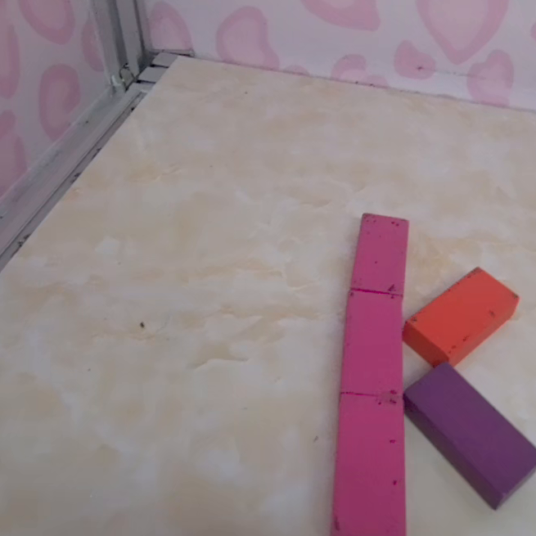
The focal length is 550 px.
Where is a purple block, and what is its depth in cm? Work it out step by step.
Pixel: (449, 410)
Edges: (444, 456), (494, 406)
Apparent span = √((494 - 444)² + (456 - 406)²) = 71 px
True span ≈ 3.1 cm
Distance from the camera = focal length · true span / apparent span = 550 · 3.1 / 71 = 24.0 cm
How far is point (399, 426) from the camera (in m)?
0.237
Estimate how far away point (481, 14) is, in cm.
45.7
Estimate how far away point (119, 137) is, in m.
0.395
